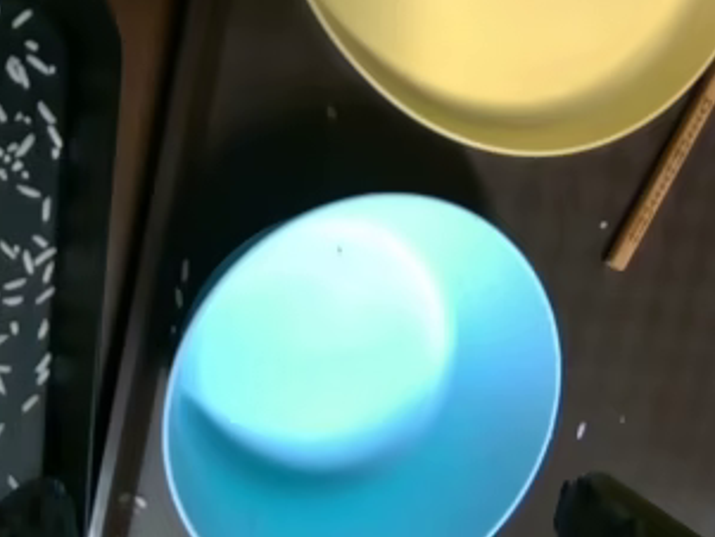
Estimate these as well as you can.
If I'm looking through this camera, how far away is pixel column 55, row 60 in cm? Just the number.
20.4
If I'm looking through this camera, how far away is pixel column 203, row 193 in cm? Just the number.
22.8
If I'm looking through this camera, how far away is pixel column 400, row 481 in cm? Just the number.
26.2
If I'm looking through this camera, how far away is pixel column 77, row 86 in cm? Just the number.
20.7
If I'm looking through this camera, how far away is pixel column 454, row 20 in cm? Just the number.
24.8
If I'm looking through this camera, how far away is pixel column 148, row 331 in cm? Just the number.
23.0
